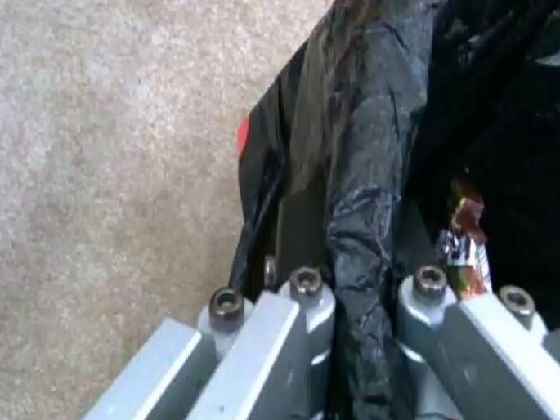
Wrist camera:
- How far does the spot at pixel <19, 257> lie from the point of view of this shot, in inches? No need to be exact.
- 12 in
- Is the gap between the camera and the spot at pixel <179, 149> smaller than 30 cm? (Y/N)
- N
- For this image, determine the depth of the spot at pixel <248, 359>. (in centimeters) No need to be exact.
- 7 cm
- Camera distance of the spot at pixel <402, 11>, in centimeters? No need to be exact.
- 11 cm
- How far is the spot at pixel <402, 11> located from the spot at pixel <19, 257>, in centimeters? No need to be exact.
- 30 cm
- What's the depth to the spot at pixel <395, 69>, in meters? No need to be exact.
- 0.11 m
